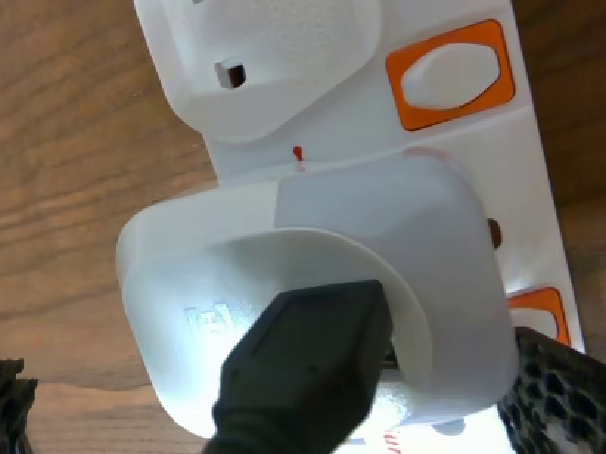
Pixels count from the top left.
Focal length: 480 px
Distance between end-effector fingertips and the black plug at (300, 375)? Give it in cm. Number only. 5.1
